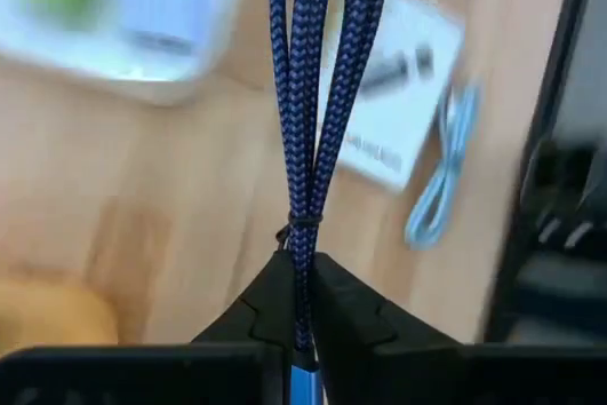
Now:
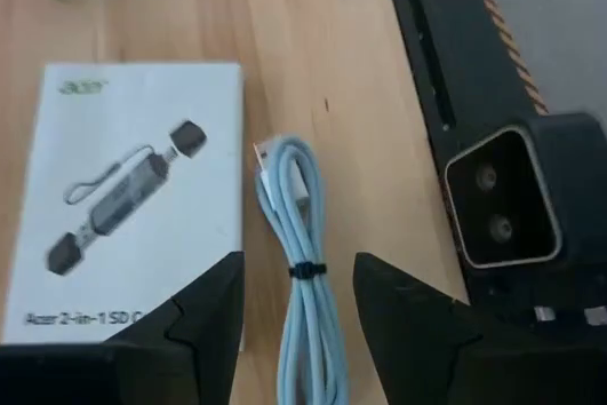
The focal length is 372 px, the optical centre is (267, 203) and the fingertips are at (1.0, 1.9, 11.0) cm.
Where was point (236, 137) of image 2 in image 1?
[448, 69]
